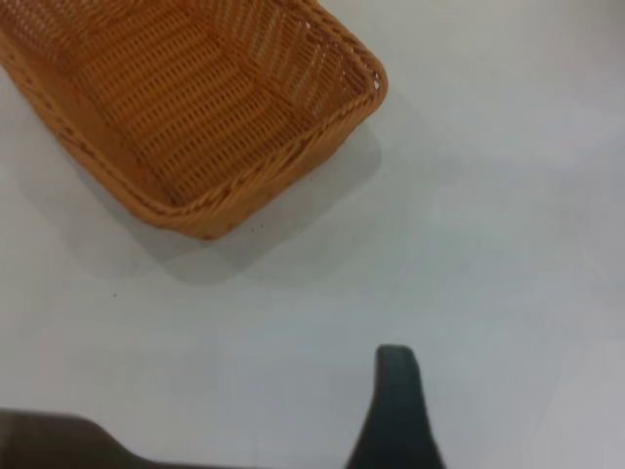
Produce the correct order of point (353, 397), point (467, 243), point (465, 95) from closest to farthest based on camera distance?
point (353, 397) < point (467, 243) < point (465, 95)

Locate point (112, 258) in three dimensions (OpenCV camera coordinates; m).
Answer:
(-0.145, 0.014, 0.447)

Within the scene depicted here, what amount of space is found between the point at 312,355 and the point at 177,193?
16.3 centimetres

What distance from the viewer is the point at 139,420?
39.8cm

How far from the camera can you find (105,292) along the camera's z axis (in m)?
0.435

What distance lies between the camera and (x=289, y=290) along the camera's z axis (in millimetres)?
440

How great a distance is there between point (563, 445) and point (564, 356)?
61 mm

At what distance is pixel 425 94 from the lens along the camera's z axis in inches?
20.44

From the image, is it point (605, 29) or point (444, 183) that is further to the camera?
point (605, 29)

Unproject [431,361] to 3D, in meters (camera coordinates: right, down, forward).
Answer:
(0.088, 0.086, 0.422)

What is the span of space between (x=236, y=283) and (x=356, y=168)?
13.8 cm

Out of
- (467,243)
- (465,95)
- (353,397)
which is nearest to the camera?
(353,397)

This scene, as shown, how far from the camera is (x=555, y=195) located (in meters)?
0.481

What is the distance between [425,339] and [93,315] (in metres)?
0.239

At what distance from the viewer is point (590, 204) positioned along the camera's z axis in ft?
1.570

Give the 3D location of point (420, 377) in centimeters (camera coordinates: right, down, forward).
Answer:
(7.9, 9.7, 41.6)

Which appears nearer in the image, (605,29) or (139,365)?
(139,365)

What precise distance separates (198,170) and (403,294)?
0.616 feet

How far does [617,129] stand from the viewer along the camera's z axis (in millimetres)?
510

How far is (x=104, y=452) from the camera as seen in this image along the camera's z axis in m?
0.383

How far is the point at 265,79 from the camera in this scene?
1.661 ft

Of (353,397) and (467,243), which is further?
(467,243)

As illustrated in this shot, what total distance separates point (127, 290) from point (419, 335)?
0.705 ft
